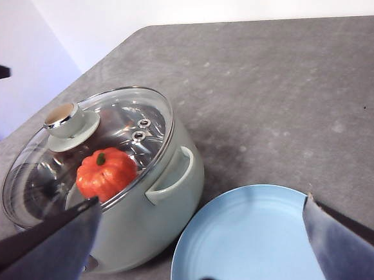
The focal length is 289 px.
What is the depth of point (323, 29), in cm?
63.4
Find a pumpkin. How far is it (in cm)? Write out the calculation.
Position in the image: (107, 174)
Opposite edges: (79, 191), (128, 157)
Apparent span = √((128 − 79)² + (191 − 157)²) = 60 px
True span ≈ 7.9 cm
Depth = focal length × true span ÷ apparent span = 289 × 7.9 ÷ 60 = 38.1 cm
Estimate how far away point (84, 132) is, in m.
0.36
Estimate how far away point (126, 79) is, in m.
0.79
